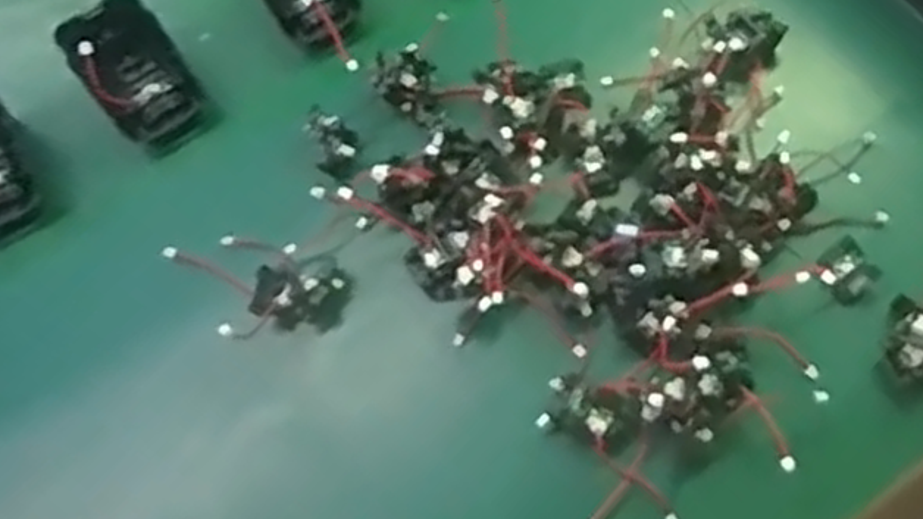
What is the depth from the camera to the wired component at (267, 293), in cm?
46.5
